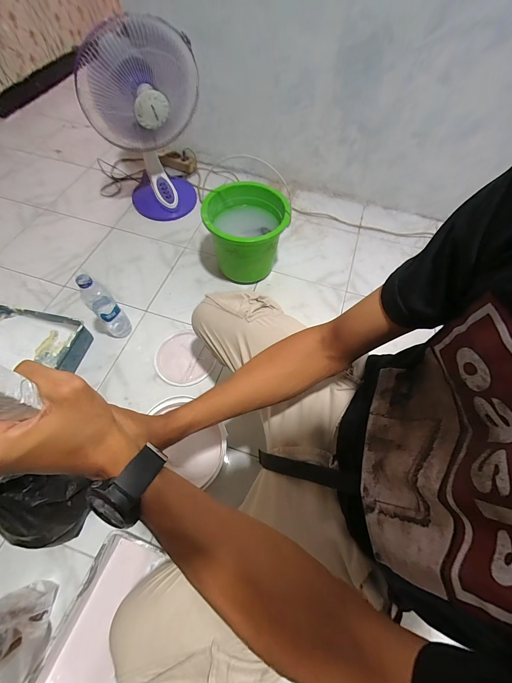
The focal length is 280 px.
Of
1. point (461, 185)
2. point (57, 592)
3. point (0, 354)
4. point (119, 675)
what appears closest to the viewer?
point (119, 675)

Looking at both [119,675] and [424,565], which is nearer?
[424,565]

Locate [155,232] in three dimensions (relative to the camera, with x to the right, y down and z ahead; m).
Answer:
(-0.389, -0.422, 1.073)

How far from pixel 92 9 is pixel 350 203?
2136 mm

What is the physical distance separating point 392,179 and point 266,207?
58.5cm

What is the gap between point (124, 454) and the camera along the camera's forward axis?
9.31 inches

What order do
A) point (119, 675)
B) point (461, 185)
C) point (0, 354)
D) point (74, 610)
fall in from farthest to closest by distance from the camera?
point (461, 185) > point (0, 354) > point (74, 610) > point (119, 675)

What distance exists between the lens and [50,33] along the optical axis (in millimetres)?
1569

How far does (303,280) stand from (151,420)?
774mm

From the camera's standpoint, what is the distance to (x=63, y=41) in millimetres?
1658

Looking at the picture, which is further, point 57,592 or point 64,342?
point 64,342

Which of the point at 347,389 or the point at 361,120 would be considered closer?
the point at 347,389

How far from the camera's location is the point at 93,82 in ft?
2.408

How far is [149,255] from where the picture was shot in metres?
1.026

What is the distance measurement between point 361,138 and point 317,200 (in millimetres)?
256

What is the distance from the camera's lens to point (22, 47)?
1469 millimetres

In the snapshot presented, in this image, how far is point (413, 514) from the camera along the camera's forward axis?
26.0 centimetres

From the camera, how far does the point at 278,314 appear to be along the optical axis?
58.3cm

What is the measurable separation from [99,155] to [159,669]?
181.9 centimetres

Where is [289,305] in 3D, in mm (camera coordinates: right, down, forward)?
(111, -120, 920)

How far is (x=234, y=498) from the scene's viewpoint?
2.044ft

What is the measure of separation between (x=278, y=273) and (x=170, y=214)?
0.509 meters

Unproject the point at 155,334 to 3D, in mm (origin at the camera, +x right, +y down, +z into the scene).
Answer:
(-312, -21, 862)
